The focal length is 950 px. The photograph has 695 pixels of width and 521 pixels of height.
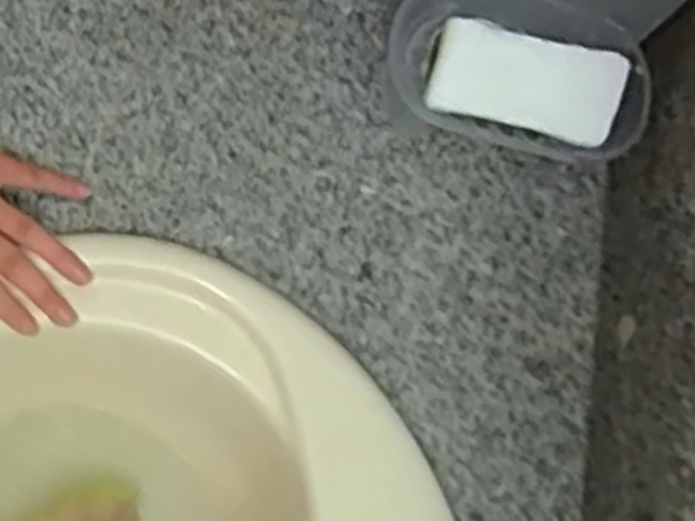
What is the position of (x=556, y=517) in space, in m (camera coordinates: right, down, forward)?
(0.108, 0.143, 0.606)

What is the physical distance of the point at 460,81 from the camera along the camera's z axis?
1.986 ft

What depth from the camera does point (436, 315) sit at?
61.1 cm

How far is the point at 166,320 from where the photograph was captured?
1.821ft

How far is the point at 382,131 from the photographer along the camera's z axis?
0.63 metres

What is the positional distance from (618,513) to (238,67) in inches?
12.94

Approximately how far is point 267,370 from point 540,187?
21.5cm

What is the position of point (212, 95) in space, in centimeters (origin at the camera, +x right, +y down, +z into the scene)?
(-8.6, -10.6, 60.1)

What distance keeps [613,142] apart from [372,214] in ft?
0.47

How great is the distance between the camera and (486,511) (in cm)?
59.4

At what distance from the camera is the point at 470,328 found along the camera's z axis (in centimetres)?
61.6

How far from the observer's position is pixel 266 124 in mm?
608

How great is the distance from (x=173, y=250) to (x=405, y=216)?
14.8 cm

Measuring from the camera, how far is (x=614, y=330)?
2.030ft

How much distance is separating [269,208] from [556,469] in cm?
22.0

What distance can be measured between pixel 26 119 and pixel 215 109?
0.12 m

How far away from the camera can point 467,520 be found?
0.59 meters

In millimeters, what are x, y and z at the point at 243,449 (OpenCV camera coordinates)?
(-66, 113, 586)
